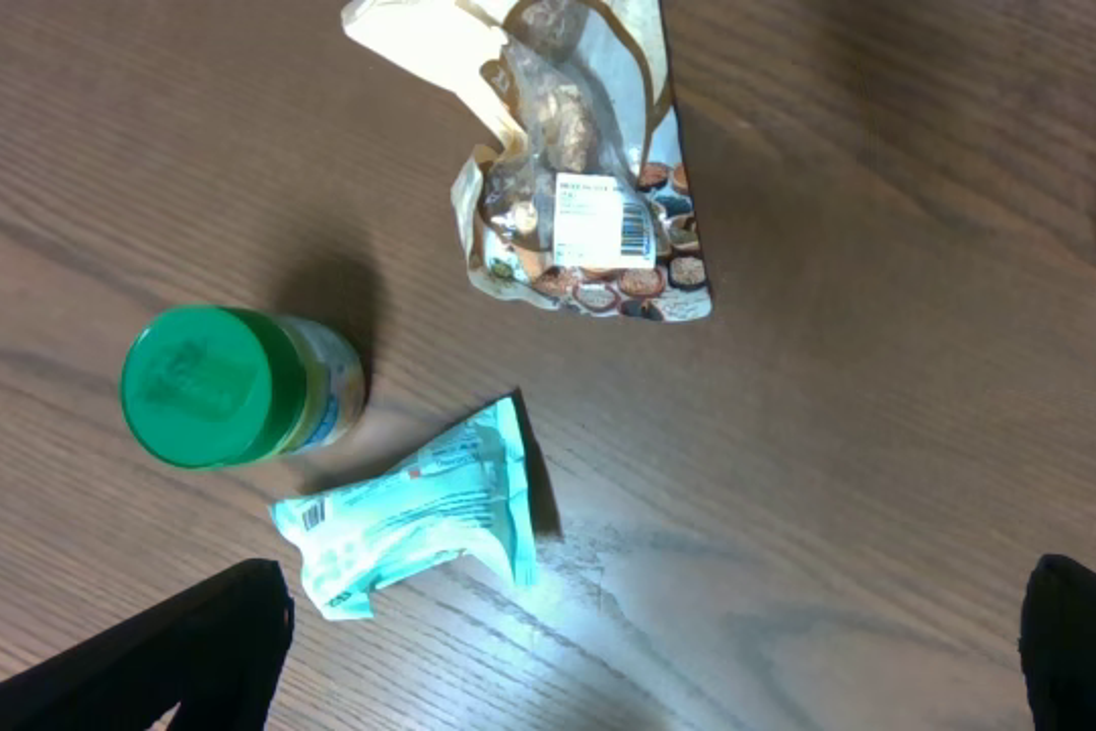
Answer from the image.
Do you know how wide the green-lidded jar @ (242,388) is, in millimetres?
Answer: 60 millimetres.
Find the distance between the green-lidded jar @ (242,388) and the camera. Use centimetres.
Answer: 25.5 centimetres.
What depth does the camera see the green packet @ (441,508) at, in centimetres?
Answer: 28.7 centimetres.
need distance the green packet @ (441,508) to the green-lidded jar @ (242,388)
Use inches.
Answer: 3.7 inches.
